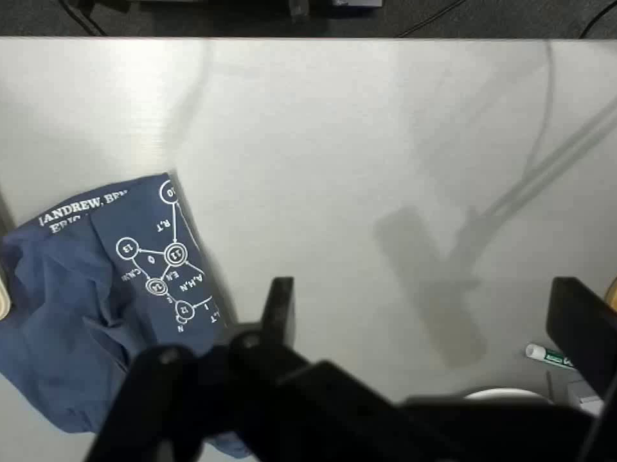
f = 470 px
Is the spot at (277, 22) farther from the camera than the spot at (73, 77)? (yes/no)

Yes.

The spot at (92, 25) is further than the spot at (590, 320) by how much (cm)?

113.0

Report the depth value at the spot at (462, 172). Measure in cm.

55.2

